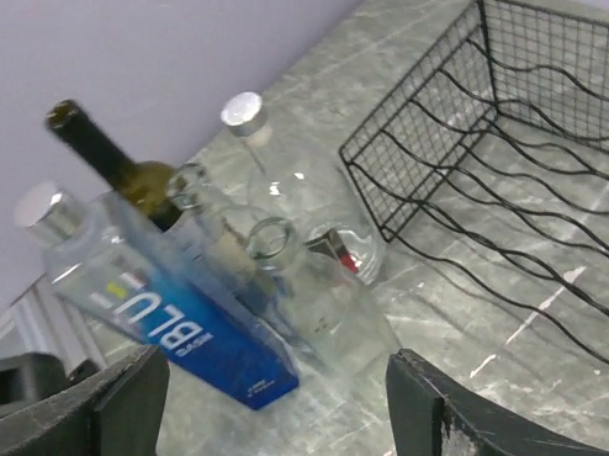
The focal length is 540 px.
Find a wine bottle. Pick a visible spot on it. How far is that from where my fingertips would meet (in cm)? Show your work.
Where the fingertips would meet: pixel (276, 360), depth ≈ 14.9 cm
Wine bottle: pixel (136, 179), depth ≈ 43.8 cm
Forward = object depth - fingertip depth = 43.8 - 14.9 = 28.9 cm
Right of the fingertips ≈ -12.6 cm
Down from the fingertips ≈ -11.2 cm
Total distance = sqrt(forward^2 + right^2 + down^2) = sqrt(28.9^2 + (-12.6)^2 + (-11.2)^2) = 33.5 cm
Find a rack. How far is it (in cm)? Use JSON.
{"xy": [582, 141], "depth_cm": 53.7}
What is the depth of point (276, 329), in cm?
51.9
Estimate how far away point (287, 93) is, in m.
0.756
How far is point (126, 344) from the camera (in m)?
0.658
